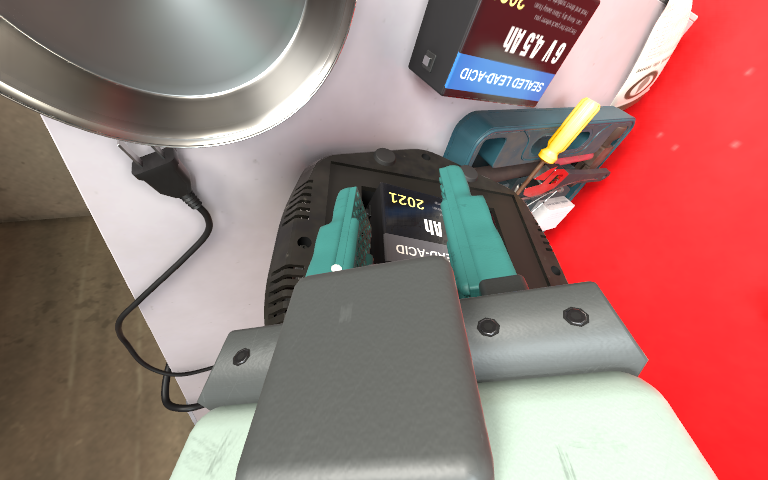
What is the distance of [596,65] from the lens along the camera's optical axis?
300 mm

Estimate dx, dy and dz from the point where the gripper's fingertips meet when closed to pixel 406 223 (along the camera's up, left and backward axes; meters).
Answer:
(-0.010, -0.005, -0.039)

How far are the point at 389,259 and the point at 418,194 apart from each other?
6.4 centimetres

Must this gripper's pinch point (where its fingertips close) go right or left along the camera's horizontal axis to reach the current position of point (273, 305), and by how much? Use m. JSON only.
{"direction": "left", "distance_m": 0.068}

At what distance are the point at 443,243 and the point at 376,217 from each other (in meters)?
0.048

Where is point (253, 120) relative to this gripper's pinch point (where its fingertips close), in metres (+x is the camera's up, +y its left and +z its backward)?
(0.041, 0.077, 0.000)

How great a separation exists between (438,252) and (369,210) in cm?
5.8

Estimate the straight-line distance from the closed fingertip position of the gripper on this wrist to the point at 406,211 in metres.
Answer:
0.045

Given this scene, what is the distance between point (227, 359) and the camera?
0.077 metres

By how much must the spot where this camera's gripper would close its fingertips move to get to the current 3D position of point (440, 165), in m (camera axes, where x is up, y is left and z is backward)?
(0.040, -0.036, -0.089)

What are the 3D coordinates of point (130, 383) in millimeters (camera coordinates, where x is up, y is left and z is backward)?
(-360, 635, -754)

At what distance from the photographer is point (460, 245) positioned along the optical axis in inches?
3.99

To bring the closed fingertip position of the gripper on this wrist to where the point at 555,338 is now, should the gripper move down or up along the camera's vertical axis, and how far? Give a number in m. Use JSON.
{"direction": "down", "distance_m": 0.041}

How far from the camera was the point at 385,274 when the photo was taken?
0.181 feet

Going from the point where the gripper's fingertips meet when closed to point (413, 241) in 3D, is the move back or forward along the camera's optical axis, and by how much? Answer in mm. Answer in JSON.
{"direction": "forward", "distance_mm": 32}

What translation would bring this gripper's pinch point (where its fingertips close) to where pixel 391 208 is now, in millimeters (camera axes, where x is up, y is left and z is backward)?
(0, 5, -41)

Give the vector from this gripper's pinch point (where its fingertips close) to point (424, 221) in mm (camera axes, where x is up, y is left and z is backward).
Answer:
(-8, -18, -46)

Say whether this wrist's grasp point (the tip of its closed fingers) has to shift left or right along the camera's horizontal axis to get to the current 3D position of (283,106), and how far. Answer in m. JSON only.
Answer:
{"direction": "left", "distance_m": 0.062}

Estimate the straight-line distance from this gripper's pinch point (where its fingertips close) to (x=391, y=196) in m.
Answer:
0.048

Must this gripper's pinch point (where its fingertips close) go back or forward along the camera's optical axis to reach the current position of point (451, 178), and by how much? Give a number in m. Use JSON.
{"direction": "back", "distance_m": 0.024}
